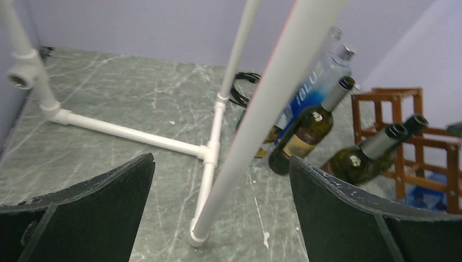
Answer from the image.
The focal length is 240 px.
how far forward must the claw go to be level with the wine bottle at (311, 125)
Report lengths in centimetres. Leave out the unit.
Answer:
22.9
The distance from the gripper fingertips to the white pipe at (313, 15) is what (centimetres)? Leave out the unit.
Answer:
9.8
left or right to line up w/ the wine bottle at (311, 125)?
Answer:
right
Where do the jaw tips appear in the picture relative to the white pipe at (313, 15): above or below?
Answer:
below
